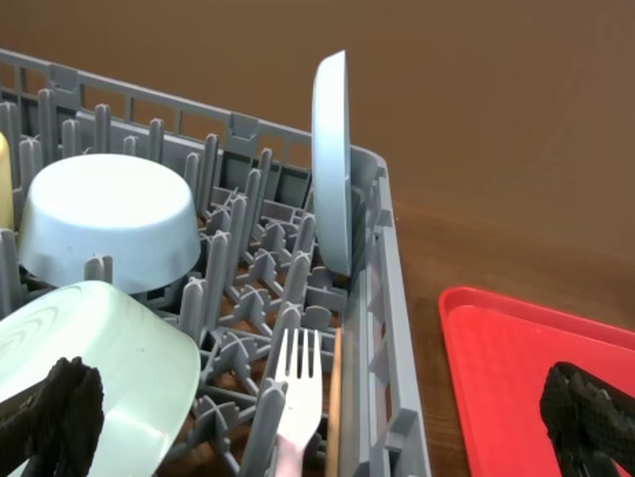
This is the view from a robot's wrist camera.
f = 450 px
Input: Is the white plastic fork at a distance of less than 200 millimetres from the tips of the gripper fingers? Answer yes or no.
Output: yes
